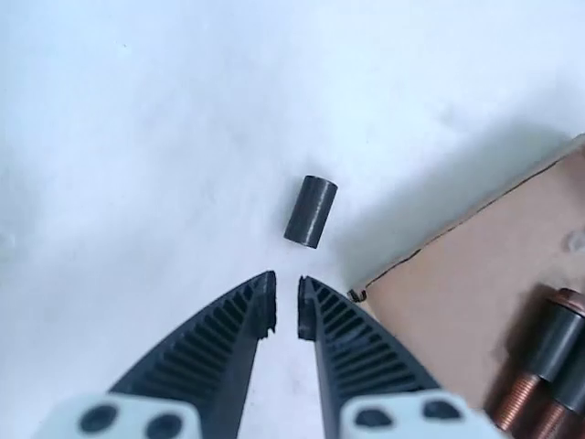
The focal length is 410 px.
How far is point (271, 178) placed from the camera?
0.22m

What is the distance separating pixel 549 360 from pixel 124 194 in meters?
0.23

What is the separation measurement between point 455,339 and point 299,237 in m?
0.10

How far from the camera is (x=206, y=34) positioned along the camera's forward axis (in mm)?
226

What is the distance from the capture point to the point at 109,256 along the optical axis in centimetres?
21.1

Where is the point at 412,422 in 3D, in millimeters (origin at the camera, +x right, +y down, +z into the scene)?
(19, 35, 71)

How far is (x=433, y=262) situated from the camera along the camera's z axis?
0.22m

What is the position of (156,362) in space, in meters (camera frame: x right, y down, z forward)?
(-0.031, 0.030, 0.088)

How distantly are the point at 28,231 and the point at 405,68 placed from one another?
213mm

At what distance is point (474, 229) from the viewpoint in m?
0.22

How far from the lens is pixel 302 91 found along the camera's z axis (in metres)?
0.23

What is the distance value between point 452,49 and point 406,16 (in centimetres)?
3.1

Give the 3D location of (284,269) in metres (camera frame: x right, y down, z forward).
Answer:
(-0.009, 0.026, 0.216)

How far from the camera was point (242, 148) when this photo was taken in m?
0.22

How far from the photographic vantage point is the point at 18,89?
0.21 metres

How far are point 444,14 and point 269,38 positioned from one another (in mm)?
97

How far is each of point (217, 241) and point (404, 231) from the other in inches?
3.91

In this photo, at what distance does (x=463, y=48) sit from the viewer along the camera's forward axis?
0.23 metres
